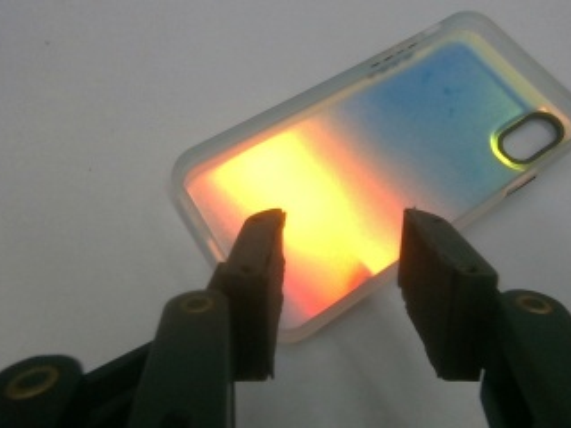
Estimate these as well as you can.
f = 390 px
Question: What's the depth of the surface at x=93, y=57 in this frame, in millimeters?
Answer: 159 millimeters

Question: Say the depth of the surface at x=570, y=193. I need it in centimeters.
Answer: 13.5 centimeters

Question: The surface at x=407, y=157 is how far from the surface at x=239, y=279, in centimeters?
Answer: 9.6 centimeters

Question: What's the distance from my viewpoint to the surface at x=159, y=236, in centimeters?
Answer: 13.6 centimeters

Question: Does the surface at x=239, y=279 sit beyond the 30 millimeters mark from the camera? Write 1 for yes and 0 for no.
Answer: 1

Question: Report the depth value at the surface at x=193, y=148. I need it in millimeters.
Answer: 146 millimeters

